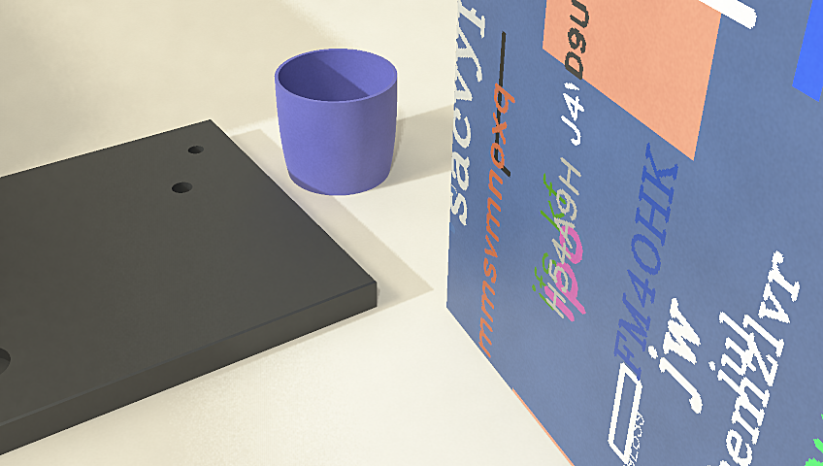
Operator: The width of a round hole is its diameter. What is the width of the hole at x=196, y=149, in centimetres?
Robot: 0.5 centimetres.
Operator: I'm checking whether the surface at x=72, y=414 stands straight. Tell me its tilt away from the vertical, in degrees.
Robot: 0 deg.
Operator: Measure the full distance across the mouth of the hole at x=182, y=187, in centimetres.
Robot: 0.7 centimetres.
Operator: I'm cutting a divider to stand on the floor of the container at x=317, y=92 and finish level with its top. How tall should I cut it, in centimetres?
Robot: 2.8 centimetres.
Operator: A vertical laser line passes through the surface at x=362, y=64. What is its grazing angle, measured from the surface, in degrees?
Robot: 0 deg.
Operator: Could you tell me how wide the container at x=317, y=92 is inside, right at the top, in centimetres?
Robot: 3.8 centimetres.
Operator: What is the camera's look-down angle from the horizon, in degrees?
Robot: 35 deg.
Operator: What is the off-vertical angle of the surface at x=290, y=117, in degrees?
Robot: 1 deg.
